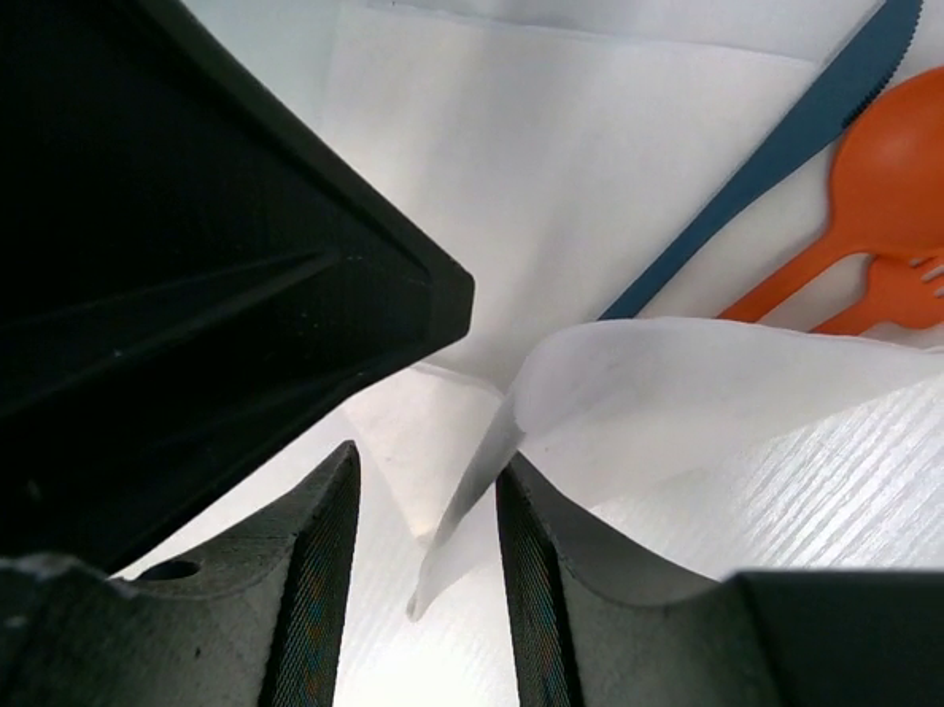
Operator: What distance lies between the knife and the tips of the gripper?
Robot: Estimated at 14.6 centimetres.
